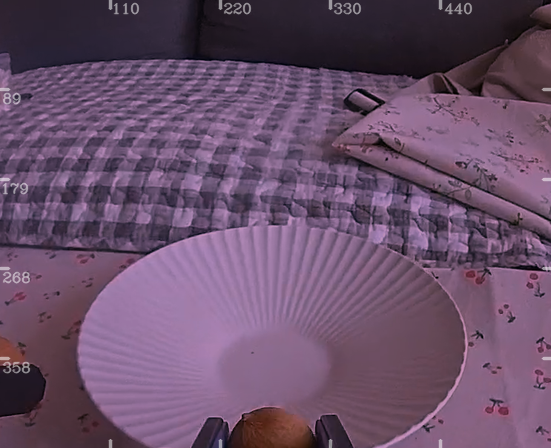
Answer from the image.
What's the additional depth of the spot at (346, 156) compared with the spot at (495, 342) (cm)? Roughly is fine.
Around 14 centimeters.

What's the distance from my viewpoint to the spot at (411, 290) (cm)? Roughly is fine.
Around 34 centimeters.

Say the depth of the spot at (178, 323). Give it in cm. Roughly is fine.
Around 34 centimeters.

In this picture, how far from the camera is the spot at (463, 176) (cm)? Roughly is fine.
Around 43 centimeters.

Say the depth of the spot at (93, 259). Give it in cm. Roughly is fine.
Around 44 centimeters.

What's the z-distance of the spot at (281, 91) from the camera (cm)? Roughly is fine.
Around 73 centimeters.

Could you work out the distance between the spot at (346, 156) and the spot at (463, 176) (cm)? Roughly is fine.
Around 10 centimeters.

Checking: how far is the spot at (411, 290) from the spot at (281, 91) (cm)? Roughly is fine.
Around 46 centimeters.

